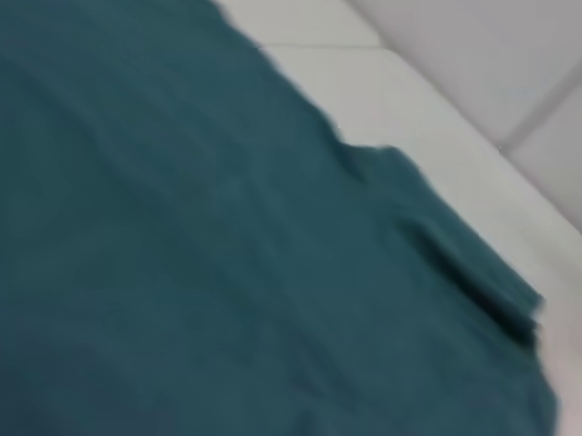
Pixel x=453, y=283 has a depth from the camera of 58.6 cm.
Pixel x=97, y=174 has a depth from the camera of 42.2 cm.
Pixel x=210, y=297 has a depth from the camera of 40.8 cm.
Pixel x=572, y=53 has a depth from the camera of 82.4 cm.
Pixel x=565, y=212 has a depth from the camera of 85.6 cm.
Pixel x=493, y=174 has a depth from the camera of 81.7 cm.
